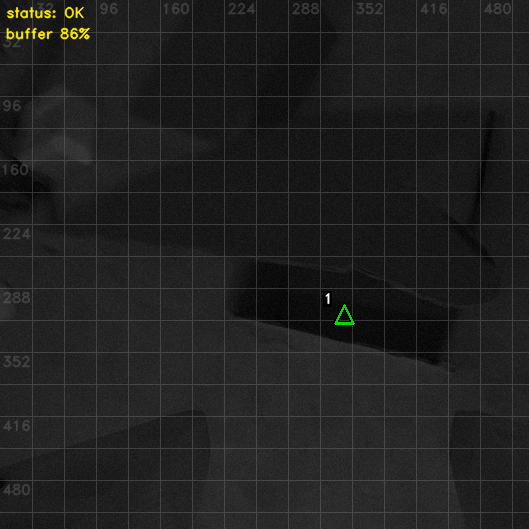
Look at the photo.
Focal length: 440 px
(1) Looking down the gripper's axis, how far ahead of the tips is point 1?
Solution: Around 19.8cm.
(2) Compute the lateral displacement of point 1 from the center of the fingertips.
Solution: Right 1.2cm.
